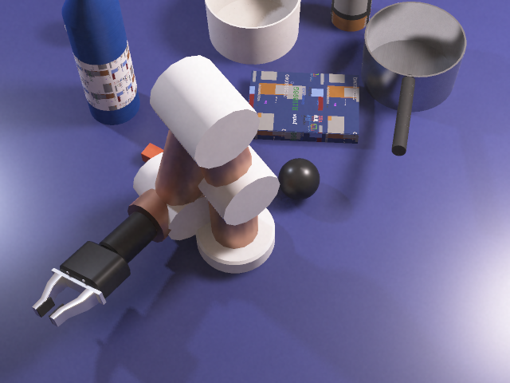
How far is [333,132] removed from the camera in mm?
1407

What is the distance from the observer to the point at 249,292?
4.198 ft

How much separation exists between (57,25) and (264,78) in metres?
0.417

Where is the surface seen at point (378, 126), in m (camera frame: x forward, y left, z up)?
(1.443, -0.211, 0.111)

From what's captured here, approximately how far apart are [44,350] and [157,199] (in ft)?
0.902

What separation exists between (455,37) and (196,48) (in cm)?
46.0

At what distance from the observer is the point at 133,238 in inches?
47.75

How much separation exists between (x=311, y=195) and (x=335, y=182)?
0.062 metres

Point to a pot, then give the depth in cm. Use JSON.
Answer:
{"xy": [413, 52], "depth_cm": 152.6}

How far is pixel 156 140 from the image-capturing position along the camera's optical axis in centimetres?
143.5

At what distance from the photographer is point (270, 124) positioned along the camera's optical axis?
141.7 cm

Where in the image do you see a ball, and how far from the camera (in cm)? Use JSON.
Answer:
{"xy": [299, 179], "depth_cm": 131.5}

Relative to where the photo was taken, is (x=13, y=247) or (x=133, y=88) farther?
(x=133, y=88)

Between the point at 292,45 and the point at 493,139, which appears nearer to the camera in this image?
the point at 493,139

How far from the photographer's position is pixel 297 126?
4.640ft

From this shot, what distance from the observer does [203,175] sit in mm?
1132

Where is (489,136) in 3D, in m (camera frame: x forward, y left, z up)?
(1.427, -0.395, 0.092)

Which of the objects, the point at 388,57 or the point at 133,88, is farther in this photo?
the point at 388,57

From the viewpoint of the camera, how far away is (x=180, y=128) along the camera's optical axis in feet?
3.255
